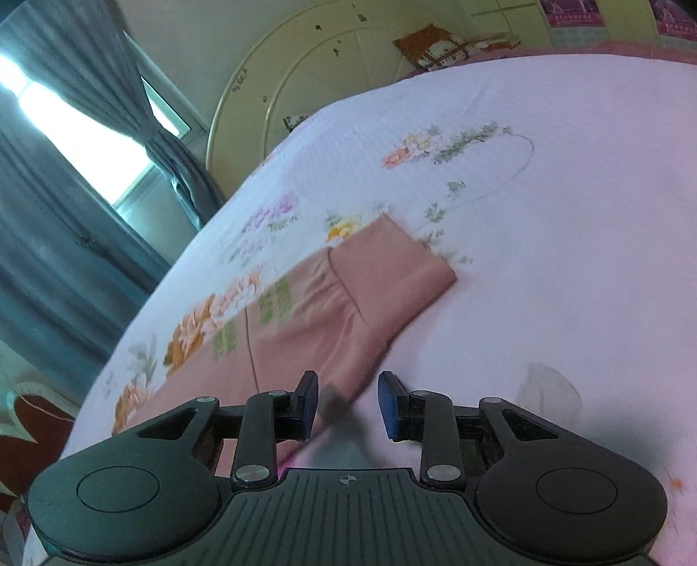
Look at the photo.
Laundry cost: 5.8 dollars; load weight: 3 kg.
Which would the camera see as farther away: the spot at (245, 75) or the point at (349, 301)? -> spot at (245, 75)
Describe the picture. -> A black two-fingered gripper is over a pinkish piece of fabric on a bed with a floral sheet, with a cream headboard and grey-blue curtains by a bright window behind.
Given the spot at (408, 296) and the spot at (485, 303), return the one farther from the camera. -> spot at (408, 296)
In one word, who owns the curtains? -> Can't tell.
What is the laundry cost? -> The laundry cost is 5.8 dollars.
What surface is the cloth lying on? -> It is lying on a bed covered with a pale floral sheet.
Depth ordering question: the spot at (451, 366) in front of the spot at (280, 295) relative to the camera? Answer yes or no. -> yes
